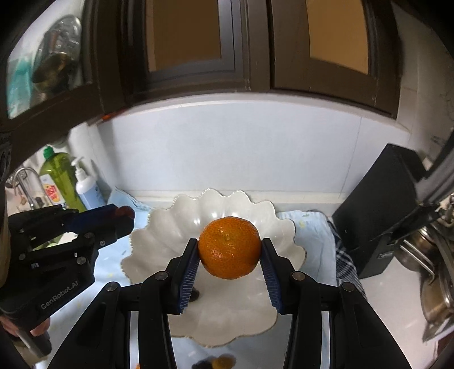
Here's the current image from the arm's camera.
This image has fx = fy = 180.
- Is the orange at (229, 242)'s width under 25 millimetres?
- no
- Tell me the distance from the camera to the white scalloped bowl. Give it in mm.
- Close to 217 millimetres.
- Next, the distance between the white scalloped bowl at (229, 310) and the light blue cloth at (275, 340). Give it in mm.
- Just about 83 millimetres.
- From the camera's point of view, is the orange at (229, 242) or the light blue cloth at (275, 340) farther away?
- It's the light blue cloth.
